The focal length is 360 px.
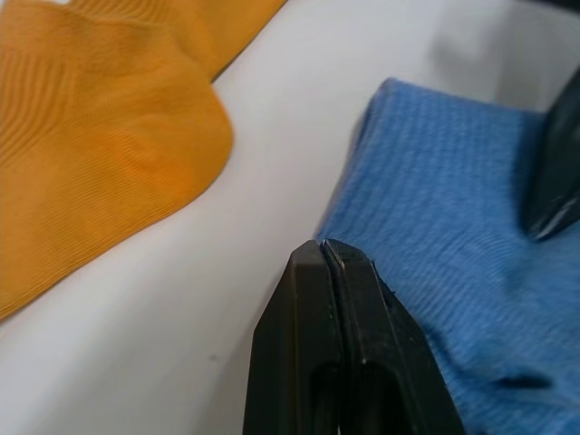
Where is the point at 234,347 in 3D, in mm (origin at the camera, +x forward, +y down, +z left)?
(94, 35, 15)

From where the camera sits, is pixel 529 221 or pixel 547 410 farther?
pixel 529 221

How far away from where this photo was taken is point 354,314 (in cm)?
6.3

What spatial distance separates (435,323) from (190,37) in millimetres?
131

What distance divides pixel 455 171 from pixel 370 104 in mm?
43

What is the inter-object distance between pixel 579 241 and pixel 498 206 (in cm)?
2.2

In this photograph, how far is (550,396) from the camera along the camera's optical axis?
0.07m

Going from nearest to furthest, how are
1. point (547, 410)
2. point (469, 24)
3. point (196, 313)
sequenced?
point (547, 410) < point (196, 313) < point (469, 24)

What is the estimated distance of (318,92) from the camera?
140 millimetres

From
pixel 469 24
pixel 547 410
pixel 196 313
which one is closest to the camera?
pixel 547 410

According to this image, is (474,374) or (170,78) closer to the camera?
(474,374)

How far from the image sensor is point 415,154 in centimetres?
10.9

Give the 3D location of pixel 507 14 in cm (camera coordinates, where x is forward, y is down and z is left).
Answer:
(17.1, -9.9, -10.6)

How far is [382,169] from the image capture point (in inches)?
4.22

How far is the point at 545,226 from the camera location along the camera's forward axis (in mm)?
100

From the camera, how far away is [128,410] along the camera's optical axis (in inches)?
3.44

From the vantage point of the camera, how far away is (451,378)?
0.08 m

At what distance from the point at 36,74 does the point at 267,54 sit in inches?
3.39

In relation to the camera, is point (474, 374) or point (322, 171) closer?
point (474, 374)

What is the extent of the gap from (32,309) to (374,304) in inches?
3.70

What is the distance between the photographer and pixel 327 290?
2.73 inches

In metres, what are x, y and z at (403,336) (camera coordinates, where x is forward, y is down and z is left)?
(0.062, 0.021, -0.020)

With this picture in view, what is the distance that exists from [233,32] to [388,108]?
0.259 feet
